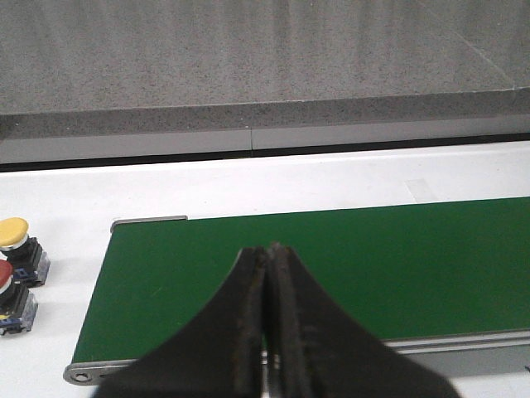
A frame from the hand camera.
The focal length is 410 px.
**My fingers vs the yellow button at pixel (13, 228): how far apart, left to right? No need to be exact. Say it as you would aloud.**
left: twenty-five centimetres

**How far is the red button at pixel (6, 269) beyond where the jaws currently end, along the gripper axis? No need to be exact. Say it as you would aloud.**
twenty-three centimetres

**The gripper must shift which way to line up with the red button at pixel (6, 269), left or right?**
left

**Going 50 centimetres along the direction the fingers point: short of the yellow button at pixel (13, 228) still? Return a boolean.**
false

